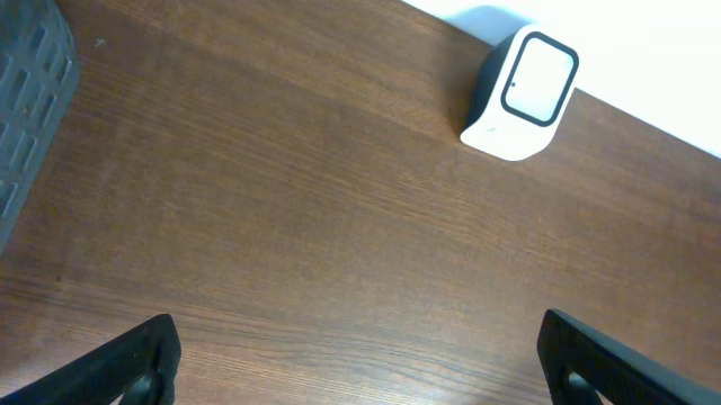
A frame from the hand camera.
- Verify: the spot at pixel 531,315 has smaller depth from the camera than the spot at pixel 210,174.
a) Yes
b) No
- b
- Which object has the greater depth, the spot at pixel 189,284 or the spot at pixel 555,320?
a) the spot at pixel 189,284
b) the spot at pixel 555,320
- a
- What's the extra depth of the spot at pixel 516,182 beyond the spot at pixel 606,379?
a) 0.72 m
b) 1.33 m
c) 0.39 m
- c
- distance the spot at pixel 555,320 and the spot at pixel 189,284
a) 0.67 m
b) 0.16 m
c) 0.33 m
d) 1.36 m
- c
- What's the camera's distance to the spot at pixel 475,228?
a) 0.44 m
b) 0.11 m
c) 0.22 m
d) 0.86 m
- a
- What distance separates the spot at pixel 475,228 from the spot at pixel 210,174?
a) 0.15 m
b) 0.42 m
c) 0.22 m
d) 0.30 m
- d
